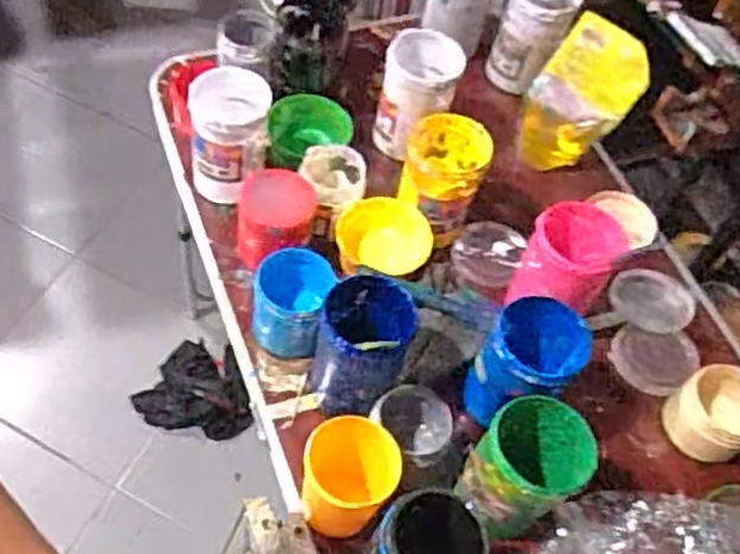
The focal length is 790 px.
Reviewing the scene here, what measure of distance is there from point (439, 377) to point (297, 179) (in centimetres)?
28.4

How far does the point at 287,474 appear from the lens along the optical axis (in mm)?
830

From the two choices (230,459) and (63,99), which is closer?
(230,459)

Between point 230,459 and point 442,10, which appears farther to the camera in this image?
point 230,459

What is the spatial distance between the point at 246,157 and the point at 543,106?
1.338 feet

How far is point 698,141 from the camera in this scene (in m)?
1.18

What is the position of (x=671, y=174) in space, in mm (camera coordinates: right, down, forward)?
(590, -200, 1635)

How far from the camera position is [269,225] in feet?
3.11

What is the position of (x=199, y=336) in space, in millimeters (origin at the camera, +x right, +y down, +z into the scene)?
(-362, 125, 1631)

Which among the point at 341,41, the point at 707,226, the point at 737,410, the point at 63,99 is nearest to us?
the point at 737,410

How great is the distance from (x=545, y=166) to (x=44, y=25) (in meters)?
1.48

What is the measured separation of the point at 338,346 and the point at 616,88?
52.8cm

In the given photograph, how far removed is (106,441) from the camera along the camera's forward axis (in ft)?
4.97

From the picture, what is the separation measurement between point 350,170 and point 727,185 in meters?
0.93

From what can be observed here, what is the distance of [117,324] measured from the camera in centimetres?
165.0

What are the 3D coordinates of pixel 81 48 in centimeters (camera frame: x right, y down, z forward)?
(-75.7, -60.1, 202.2)

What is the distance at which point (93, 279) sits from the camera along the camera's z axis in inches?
66.86

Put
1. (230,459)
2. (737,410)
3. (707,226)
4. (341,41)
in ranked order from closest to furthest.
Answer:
(737,410)
(341,41)
(230,459)
(707,226)

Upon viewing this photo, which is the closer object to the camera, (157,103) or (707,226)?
(157,103)

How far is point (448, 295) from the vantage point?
91.8cm

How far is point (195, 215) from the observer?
101.0 cm

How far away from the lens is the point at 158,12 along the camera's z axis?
2.24 m

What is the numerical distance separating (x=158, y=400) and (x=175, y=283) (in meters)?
0.32
